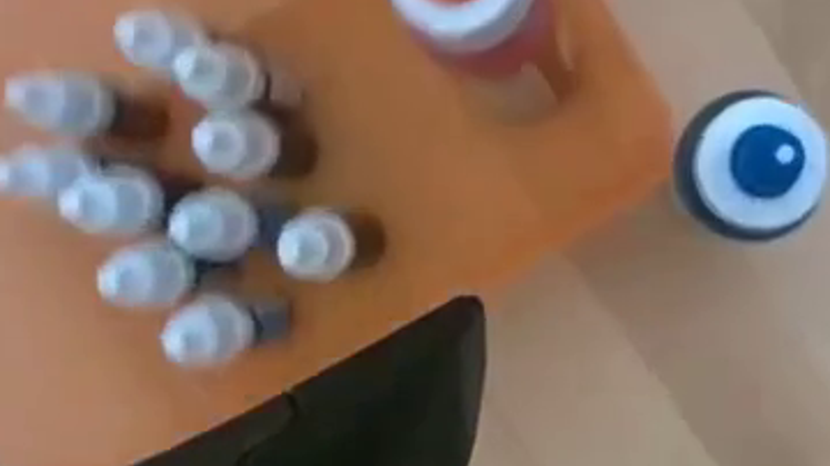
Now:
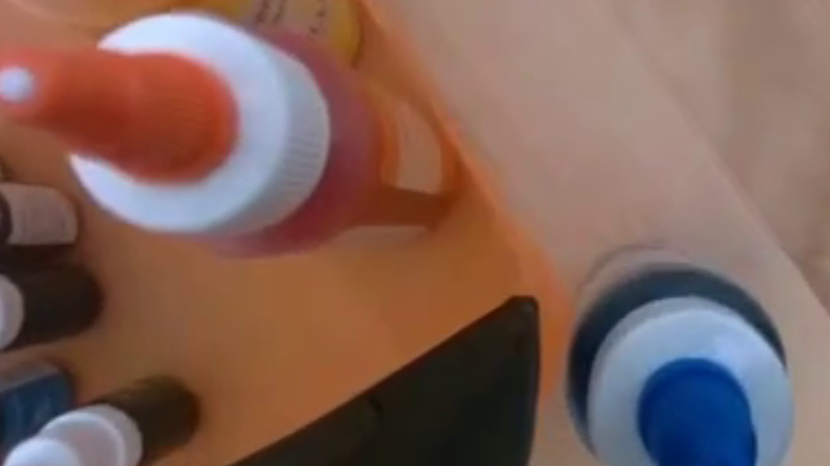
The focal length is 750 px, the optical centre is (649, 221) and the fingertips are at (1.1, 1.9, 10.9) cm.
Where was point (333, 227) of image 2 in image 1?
[515, 67]
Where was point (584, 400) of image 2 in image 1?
[691, 163]
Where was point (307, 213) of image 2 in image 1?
[506, 47]
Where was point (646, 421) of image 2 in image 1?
[735, 159]
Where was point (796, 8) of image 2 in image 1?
out of view
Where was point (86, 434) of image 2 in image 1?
[330, 231]
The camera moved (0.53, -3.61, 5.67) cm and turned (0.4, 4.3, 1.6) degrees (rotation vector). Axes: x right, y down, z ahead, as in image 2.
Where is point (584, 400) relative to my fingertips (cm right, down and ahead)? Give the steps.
Match in image 1: (691, 163)
Lens distortion: small
Without the rotation = (691, 163) rotated by (-0.4, -4.3, -1.6) degrees = (633, 168)
Disparity in y = 168 − 400 = -232 px
Pixels from centre = 168 − 221 = -53 px
Depth = (focal length × move down − pixels from centre × move ahead) / disparity = (750 × (-3.61) − (-53) × 5.67) / (-232) = (-2707.5 − (-300.51)) / (-232) = -2406.99 / (-232) = 10.4 cm
Right of the camera = (x − centre x) × depth / focal length = (584 − 649) × 10.4 / 750 = -0.9 cm
Down from the camera = (y − centre y) × depth / focal length = (400 − 221) × 10.4 / 750 = 2.5 cm
From the fingertips = (right, down, depth) − fingertips = (-0.9, 2.5, 10.4) − (1.1, 1.9, 10.9) = (-2.0, 0.6, -0.5) cm
If I closed now, would that point be between the fingertips? yes
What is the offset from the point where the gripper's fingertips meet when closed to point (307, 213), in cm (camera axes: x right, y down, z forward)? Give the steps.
Match in image 1: (506, 47)
Lens distortion: small
Without the rotation = (506, 47) rotated by (-0.4, -4.3, -1.6) degrees = (442, 54)
Disparity in y = 54 − 213 = -159 px
Pixels from centre = 54 − 221 = -167 px
Depth = (focal length × move down − pixels from centre × move ahead) / disparity = (750 × (-3.61) − (-167) × 5.67) / (-159) = (-2707.5 − (-946.89)) / (-159) = -1760.61 / (-159) = 11.1 cm
Right of the camera = (x − centre x) × depth / focal length = (307 − 649) × 11.1 / 750 = -5.1 cm
Down from the camera = (y − centre y) × depth / focal length = (213 − 221) × 11.1 / 750 = -0.1 cm
From the fingertips = (right, down, depth) − fingertips = (-5.1, -0.1, 11.1) − (1.1, 1.9, 10.9) = (-6.2, -2.0, 0.2) cm
If I closed now, would that point be between the fingertips? no
